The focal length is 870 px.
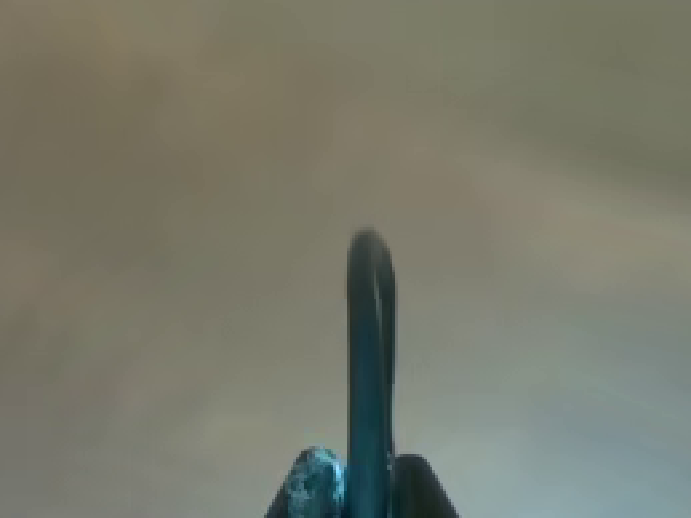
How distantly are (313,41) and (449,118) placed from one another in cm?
11.9

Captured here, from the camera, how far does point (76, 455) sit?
478mm

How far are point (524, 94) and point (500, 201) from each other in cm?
7.8

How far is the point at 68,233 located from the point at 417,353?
0.23 meters

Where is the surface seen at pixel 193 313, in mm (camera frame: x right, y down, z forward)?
(-88, 31, 513)

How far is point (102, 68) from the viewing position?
2.015 ft

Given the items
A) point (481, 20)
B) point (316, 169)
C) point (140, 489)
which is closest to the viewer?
point (140, 489)

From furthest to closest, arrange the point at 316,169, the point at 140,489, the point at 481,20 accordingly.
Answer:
the point at 316,169 → the point at 481,20 → the point at 140,489

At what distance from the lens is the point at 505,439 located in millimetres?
460

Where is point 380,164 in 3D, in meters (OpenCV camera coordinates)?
(0.023, -0.061, 0.552)

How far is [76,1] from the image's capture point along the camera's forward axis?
65.1 cm

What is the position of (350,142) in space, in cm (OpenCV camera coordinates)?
(0.4, -7.6, 56.3)

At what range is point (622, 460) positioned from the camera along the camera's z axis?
44.9 centimetres

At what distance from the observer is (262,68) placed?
601 millimetres

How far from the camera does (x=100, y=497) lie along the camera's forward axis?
466 mm

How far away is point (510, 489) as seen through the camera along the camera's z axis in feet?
1.47

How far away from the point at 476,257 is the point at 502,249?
0.02 meters

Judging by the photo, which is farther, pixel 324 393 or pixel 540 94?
pixel 540 94

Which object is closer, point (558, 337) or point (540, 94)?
point (558, 337)

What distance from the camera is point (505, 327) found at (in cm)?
49.0

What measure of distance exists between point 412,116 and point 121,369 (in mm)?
241

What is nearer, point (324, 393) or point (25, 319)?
point (324, 393)

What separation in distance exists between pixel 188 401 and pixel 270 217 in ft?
0.40
